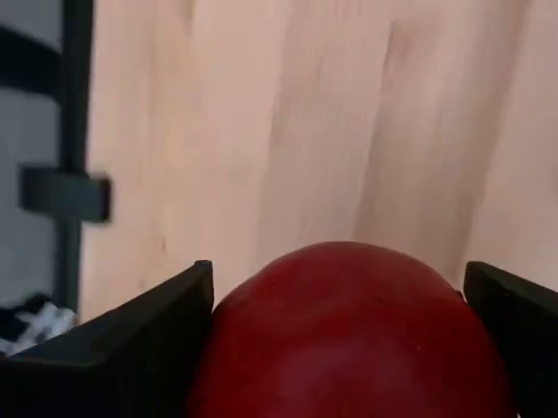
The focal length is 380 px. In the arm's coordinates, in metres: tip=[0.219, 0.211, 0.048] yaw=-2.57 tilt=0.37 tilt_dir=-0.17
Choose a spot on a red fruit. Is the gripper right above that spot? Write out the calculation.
Red fruit: at (350, 338)
Going straight down, the gripper lands at: (346, 275)
Error right in the picture ≈ 0.008 m
Error up in the picture ≈ 0.000 m
Picture right, in the arm's axes = (cos(yaw), sin(yaw)) = (cos(-2.57), sin(-2.57)) = (-0.841, -0.541)
Picture up, in the arm's axes = (-sin(yaw), cos(yaw)) = (0.541, -0.841)
Move = error right × picture right + error up × picture up = 0.008 × (-0.841, -0.541) + 0.000 × (0.541, -0.841) = (-0.007, -0.004) m
Goal = tip + move = (0.219, 0.211) + (-0.007, -0.004) = (0.212, 0.207) m
Distance to move = √((-0.007)² + (-0.004)²) = 0.008 m
Lined up (within 0.02 m)? 0.008 < 0.02, so yes
